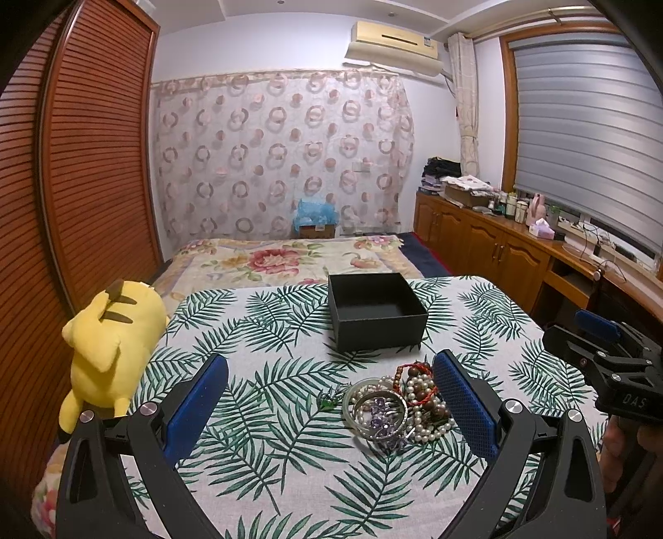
Question: What distance separates pixel (x=337, y=342) from the camera?
Answer: 33.8 cm

Question: distance from camera to pixel (x=460, y=389)?
Answer: 8.3 cm

Question: What's the as-the-crow-flies distance from pixel (x=446, y=345) to pixel (x=299, y=191)?
Answer: 202.7 cm

Question: How distant is pixel (x=519, y=236) from pixel (x=324, y=338)?
Answer: 143.4 cm

Question: Pixel (x=519, y=236) vs pixel (x=299, y=191): is the first one farther from the camera? Return a boolean.
Answer: false

Question: Give me the depth of pixel (x=266, y=264).
Answer: 126.8 cm

Question: Depth reading at pixel (x=324, y=338)?
Answer: 37.6 cm

